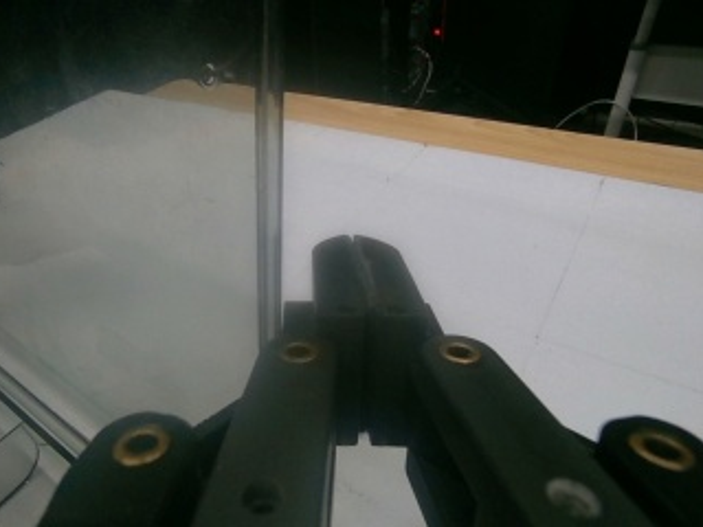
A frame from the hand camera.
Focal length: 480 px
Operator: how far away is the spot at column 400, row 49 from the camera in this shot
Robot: The spot at column 400, row 49 sits about 167.4 centimetres away.
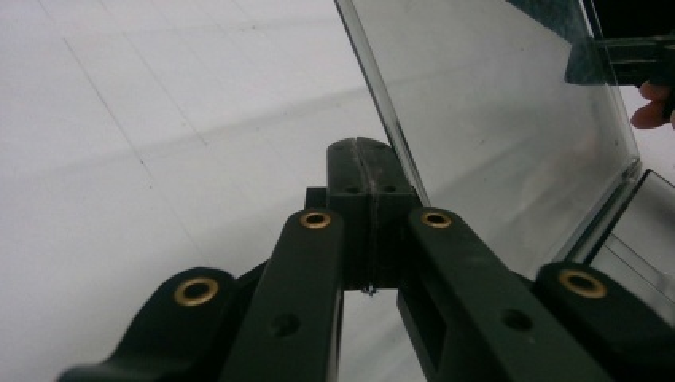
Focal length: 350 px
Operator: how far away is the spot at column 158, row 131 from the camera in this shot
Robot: The spot at column 158, row 131 sits about 17.1 centimetres away.
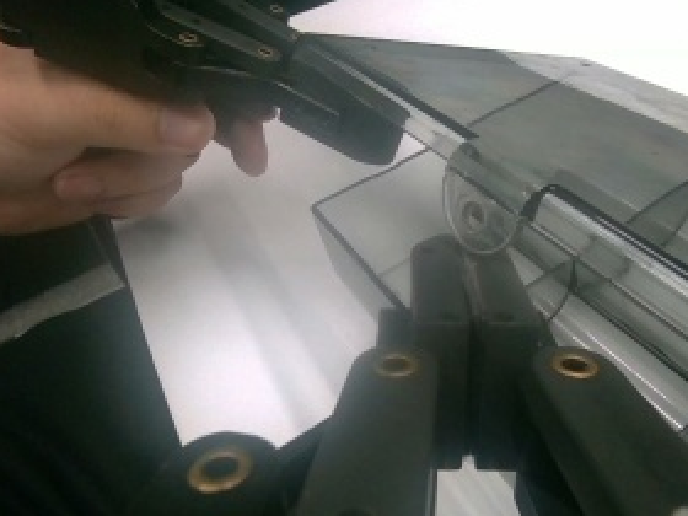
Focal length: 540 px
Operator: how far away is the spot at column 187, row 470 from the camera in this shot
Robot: The spot at column 187, row 470 sits about 5.7 centimetres away.
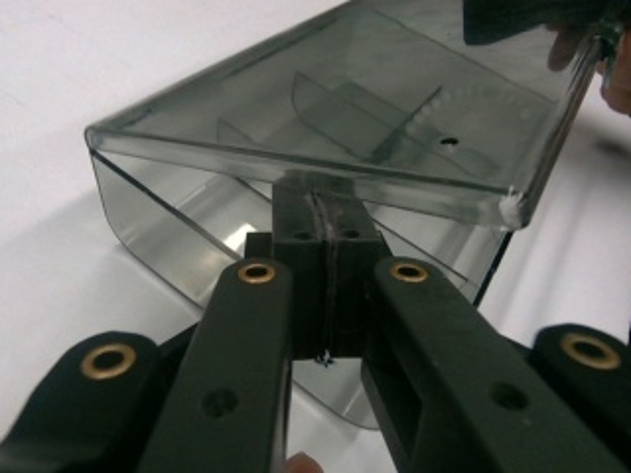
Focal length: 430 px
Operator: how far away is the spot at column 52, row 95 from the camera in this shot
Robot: The spot at column 52, row 95 sits about 20.3 centimetres away.
